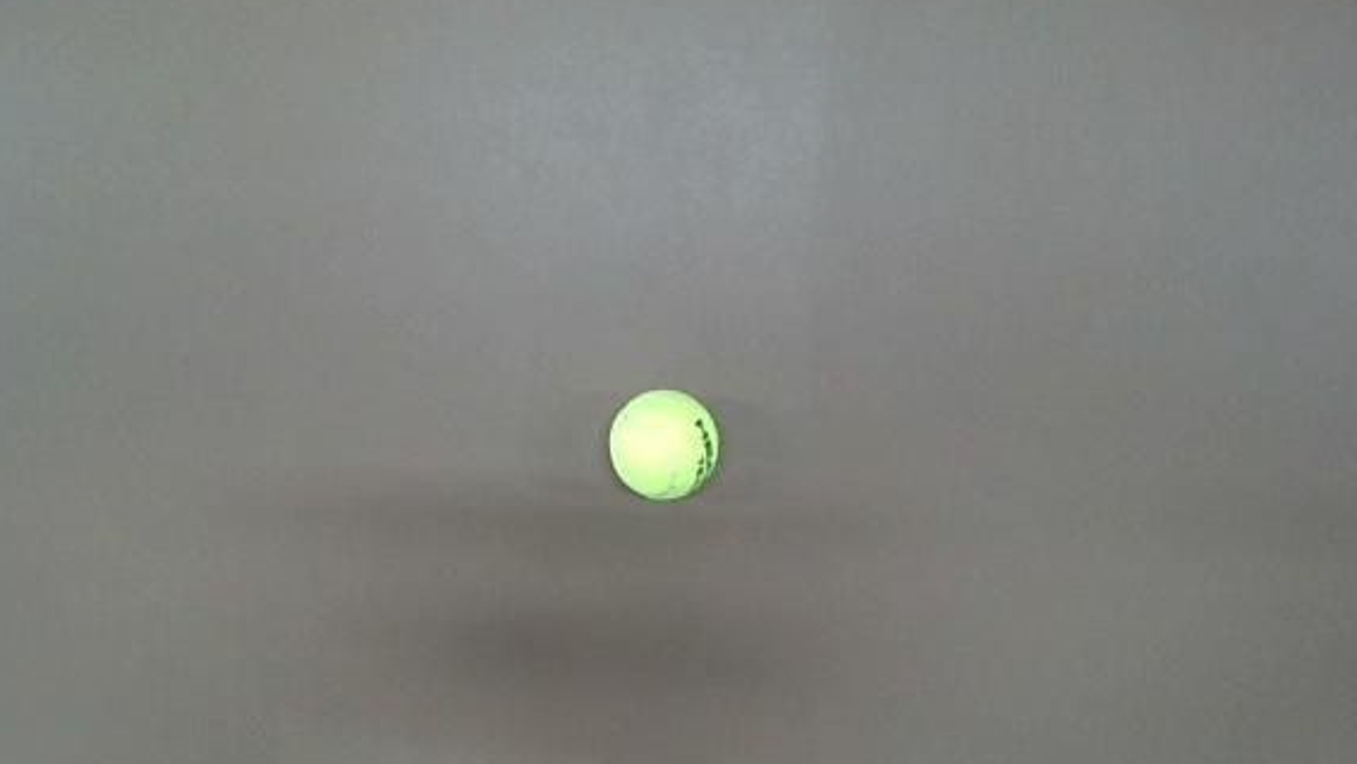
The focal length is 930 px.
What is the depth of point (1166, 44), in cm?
53.5
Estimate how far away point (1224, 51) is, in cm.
53.5
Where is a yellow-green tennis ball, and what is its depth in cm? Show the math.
Position in the image: (664, 441)
Endpoints: (625, 405), (702, 482)
Apparent size = sqrt((702 - 625)**2 + (482 - 405)**2) = 109 px
Physical size ~ 6.4 cm
Distance = focal length * physical size / apparent size = 930 * 6.4 / 109 = 54.6 cm
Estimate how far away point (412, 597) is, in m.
0.622
